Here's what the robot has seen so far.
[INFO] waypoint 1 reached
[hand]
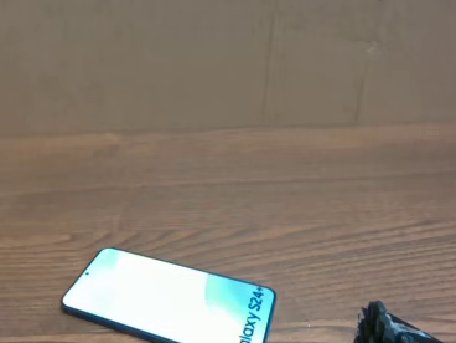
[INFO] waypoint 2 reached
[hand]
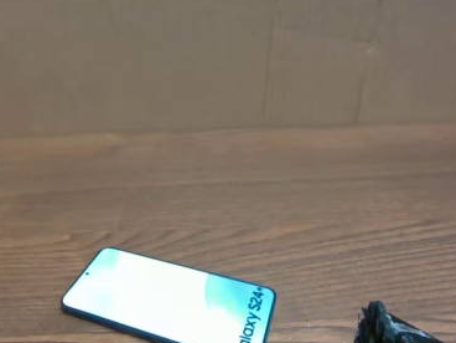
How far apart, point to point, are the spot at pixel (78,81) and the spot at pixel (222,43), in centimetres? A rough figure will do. Approximately 21 cm.
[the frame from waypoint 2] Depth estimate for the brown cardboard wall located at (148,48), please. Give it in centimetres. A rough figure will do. Approximately 56 cm.
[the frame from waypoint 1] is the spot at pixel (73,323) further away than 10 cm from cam Yep.
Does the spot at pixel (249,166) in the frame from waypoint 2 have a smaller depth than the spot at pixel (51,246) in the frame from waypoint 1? Nope.
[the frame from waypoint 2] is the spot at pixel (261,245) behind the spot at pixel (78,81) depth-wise Nope.
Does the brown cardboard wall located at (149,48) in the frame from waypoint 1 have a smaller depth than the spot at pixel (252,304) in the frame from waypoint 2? Nope.
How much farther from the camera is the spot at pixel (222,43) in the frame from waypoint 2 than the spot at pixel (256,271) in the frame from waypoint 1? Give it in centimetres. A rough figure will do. 22 cm.
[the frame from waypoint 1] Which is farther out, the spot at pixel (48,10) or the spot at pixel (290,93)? The spot at pixel (290,93).
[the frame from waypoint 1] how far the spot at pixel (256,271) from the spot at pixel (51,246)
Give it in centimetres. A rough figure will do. Approximately 19 cm.
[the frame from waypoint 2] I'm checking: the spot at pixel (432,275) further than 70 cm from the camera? Nope.
